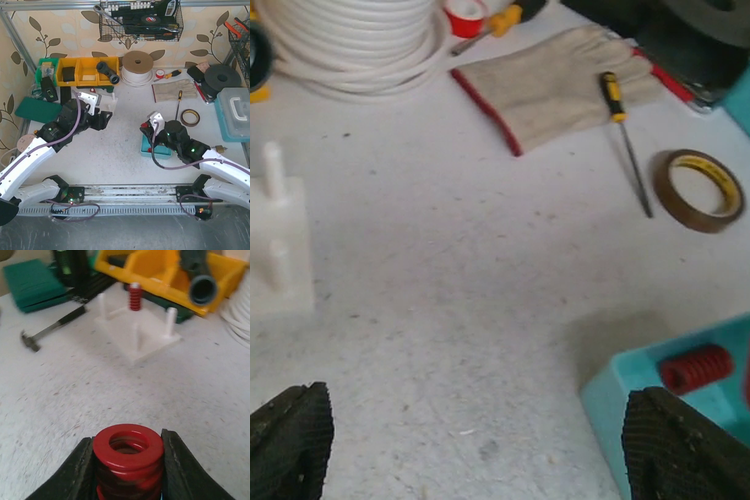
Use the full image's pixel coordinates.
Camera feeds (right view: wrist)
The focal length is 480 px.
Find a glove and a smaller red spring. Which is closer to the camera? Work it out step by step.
Glove: at (552, 87), depth ≈ 53.2 cm
Smaller red spring: at (695, 367), depth ≈ 37.2 cm
Compare the depths: 37.2 < 53.2
Closer: smaller red spring
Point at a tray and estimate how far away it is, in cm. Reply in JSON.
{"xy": [609, 422], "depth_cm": 33.5}
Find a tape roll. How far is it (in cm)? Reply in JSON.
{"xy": [701, 187], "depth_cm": 53.1}
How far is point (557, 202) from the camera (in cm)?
46.9
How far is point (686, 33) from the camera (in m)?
0.630
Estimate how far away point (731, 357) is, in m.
0.385
